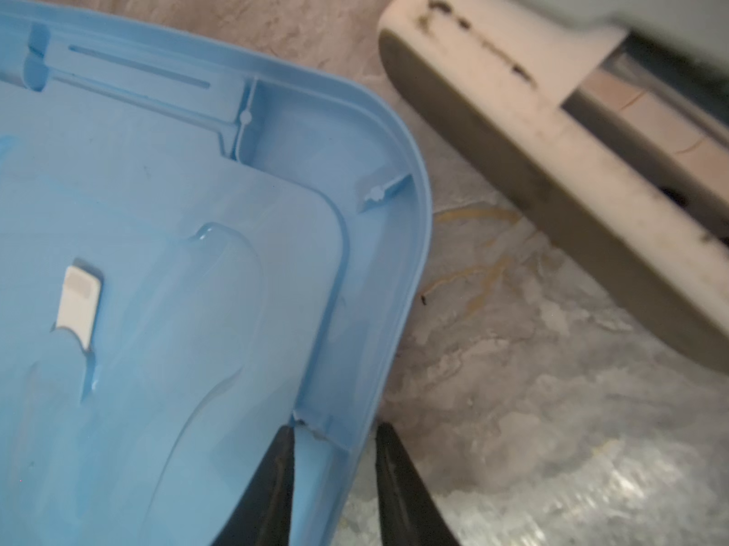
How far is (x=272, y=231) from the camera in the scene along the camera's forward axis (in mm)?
98

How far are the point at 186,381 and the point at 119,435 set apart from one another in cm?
4.0

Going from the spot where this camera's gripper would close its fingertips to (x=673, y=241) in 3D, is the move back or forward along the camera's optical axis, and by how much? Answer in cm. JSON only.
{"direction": "back", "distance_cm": 3.5}

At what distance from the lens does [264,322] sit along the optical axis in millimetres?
100

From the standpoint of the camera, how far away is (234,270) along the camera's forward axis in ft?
0.332

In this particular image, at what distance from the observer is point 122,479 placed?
11.2cm

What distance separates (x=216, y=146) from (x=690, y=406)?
0.150 metres

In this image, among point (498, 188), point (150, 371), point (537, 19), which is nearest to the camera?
point (537, 19)

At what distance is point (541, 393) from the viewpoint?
0.090m

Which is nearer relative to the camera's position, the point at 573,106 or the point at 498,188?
the point at 573,106

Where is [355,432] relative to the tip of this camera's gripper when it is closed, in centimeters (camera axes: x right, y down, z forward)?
(0.8, -0.3, 0.0)

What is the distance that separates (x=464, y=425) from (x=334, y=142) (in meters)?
0.090

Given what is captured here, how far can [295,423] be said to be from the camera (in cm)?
9.8

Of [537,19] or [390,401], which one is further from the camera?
[390,401]

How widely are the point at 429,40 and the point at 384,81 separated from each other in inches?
1.23

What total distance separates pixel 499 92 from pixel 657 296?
0.050 meters

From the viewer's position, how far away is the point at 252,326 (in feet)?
0.330

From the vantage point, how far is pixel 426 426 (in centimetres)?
9.7

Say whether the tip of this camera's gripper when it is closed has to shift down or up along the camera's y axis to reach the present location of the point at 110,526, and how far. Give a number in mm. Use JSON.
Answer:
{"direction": "down", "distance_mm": 47}

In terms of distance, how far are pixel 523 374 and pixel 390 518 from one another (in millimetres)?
50

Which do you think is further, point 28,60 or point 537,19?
point 28,60

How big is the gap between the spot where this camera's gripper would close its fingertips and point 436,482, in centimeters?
3.4

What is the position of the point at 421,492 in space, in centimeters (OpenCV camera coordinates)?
(1.2, 4.5, 6.9)

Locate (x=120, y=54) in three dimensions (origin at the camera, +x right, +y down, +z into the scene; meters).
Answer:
(-0.093, -0.078, 0.106)

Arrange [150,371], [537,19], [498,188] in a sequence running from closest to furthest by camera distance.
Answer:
[537,19] < [498,188] < [150,371]

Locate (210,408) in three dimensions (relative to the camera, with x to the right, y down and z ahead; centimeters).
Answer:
(-5.5, 4.5, 10.4)

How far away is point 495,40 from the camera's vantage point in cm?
6.4
